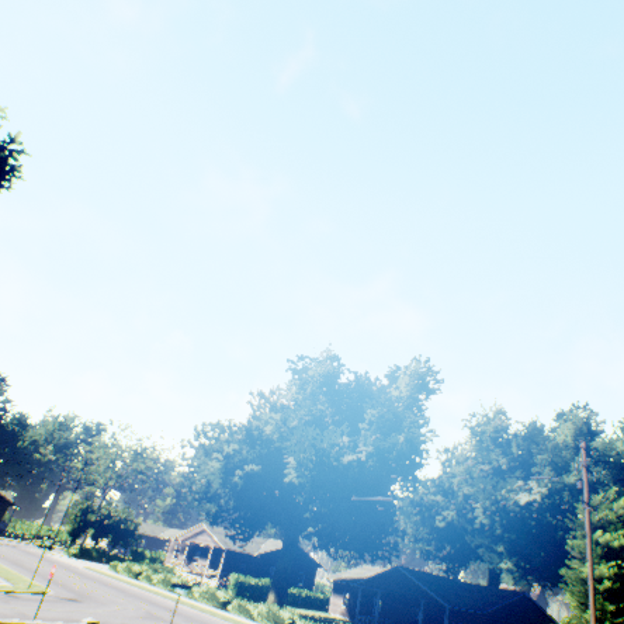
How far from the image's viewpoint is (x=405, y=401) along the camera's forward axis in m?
39.0

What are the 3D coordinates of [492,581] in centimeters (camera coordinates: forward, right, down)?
(4903, 2152, 3227)

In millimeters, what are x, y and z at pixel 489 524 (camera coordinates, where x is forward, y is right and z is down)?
(50481, 21478, 25975)

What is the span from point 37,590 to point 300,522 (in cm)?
1768

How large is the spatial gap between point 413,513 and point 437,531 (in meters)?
5.68

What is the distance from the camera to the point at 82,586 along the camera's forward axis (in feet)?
101

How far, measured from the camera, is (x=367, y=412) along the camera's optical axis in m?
35.8

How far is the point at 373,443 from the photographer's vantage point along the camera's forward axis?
33328 millimetres

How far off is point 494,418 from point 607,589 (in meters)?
30.0

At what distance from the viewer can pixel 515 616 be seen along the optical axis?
35.9 m

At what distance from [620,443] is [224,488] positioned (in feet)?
203

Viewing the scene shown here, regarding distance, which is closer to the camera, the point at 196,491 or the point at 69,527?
the point at 196,491

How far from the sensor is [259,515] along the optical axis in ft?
112

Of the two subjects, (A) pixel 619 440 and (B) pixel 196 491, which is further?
(A) pixel 619 440

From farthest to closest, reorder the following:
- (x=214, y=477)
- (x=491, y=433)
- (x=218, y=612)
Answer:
(x=491, y=433)
(x=214, y=477)
(x=218, y=612)

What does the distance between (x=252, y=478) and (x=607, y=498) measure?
27667 mm

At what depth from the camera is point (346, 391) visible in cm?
3877

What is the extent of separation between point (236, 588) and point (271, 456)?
19.4m

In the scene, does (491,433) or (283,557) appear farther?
(491,433)

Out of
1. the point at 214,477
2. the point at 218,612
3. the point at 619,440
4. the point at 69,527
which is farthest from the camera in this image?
the point at 619,440

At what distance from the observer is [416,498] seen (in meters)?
52.0

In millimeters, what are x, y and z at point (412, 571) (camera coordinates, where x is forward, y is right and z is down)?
(36410, 8836, 22875)

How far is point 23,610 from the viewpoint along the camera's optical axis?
64.2 feet
